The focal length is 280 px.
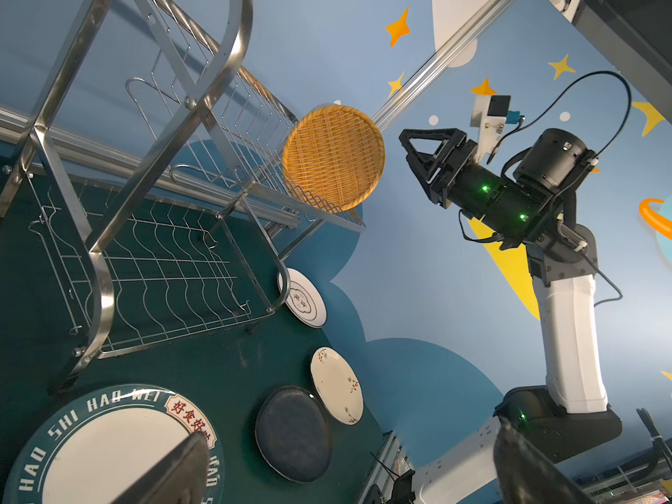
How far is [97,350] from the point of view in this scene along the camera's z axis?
0.300 meters

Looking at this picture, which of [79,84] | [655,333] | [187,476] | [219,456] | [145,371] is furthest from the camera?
[655,333]

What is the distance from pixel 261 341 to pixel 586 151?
607 mm

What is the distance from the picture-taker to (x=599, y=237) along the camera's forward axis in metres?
0.646

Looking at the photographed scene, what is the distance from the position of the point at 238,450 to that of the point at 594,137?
3.209 ft

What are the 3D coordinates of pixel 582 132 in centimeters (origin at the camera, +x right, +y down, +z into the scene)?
(60.0, -26.7, 68.4)

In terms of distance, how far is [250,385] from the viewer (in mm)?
515

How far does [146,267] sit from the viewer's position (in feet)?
1.641

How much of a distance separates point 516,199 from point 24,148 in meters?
0.557

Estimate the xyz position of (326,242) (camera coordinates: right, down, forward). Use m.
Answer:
(-0.029, -0.022, 0.936)

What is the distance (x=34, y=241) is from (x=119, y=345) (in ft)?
0.551

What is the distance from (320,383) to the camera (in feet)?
2.168

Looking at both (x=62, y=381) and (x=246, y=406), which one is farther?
(x=246, y=406)

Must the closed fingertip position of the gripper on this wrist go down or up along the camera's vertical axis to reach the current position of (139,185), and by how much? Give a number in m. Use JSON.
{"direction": "up", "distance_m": 0.112}

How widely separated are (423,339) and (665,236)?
1.929ft

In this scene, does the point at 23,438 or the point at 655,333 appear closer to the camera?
the point at 23,438

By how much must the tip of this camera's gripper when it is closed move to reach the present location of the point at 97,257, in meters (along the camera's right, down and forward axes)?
(-0.235, -0.054, 0.199)

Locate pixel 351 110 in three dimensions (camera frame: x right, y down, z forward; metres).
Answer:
(0.027, -0.220, 0.502)

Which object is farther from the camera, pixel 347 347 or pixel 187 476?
pixel 347 347

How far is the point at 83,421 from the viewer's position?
1.006 feet

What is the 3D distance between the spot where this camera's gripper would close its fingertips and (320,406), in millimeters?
577

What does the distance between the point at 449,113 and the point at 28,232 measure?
0.897m

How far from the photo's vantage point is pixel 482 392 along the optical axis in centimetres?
71.1

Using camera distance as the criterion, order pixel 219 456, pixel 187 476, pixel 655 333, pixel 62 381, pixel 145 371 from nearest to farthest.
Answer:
pixel 187 476 < pixel 62 381 < pixel 219 456 < pixel 145 371 < pixel 655 333

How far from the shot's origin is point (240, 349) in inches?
21.54

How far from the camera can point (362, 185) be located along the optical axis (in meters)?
0.485

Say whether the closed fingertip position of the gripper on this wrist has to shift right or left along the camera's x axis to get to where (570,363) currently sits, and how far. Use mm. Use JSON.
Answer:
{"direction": "right", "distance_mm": 306}
